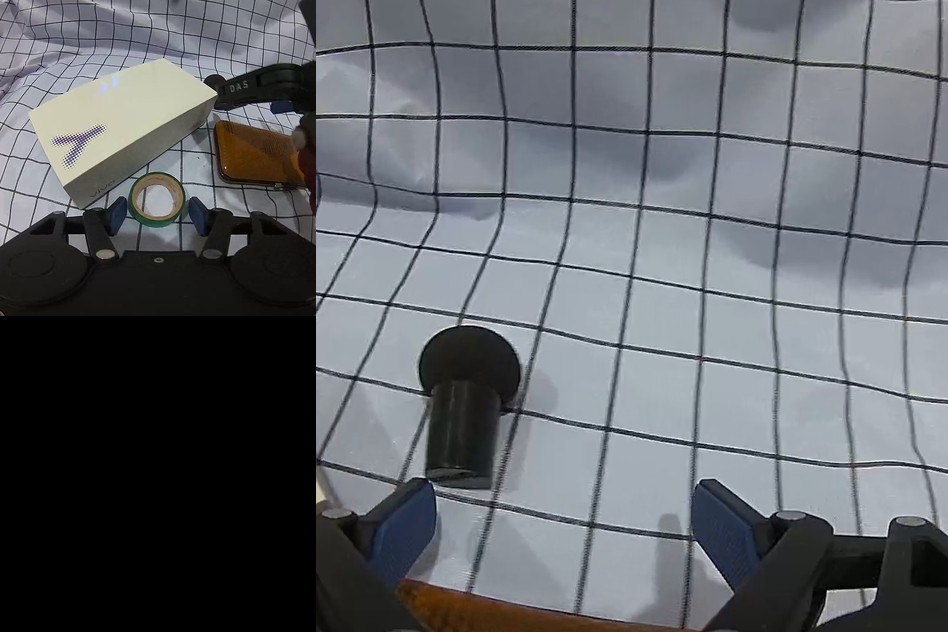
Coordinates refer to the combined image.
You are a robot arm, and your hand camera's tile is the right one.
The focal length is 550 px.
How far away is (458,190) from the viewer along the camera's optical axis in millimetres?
258

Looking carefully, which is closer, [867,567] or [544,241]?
[867,567]

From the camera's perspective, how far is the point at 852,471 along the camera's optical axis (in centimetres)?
20.3

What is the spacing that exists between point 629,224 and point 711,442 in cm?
11.4

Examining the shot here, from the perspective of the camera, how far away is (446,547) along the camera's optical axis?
158 millimetres

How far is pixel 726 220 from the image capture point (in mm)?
257

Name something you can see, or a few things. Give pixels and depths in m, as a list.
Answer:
- black mushroom-shaped knob [467,413]: 0.169 m

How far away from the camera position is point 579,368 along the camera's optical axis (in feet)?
0.714

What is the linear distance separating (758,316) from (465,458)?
0.481 feet

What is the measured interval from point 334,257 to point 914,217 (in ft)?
0.903

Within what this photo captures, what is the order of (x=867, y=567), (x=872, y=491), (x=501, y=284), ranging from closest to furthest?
1. (x=867, y=567)
2. (x=872, y=491)
3. (x=501, y=284)

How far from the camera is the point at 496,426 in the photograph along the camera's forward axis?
0.176 metres

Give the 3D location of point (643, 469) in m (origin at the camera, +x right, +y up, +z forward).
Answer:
(0.005, -0.055, 0.192)

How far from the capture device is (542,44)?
0.713ft

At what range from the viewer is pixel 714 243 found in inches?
10.24

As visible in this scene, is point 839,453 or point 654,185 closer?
point 839,453

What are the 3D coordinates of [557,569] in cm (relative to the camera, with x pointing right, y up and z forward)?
(-2.2, -8.1, 16.0)

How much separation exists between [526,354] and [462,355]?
44 millimetres
